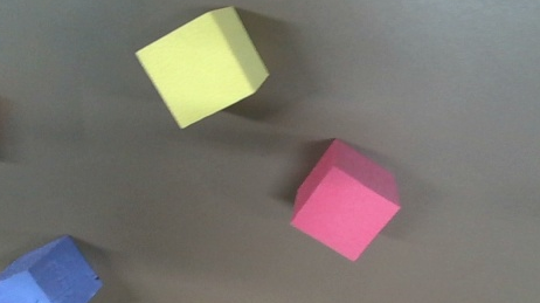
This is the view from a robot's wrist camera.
Taking depth into account, the yellow block located at 203,67 and the pink block located at 346,199 are 135 mm apart.
The breadth of the yellow block located at 203,67 is about 76 mm.
The yellow block located at 203,67 is at a depth of 297 mm.
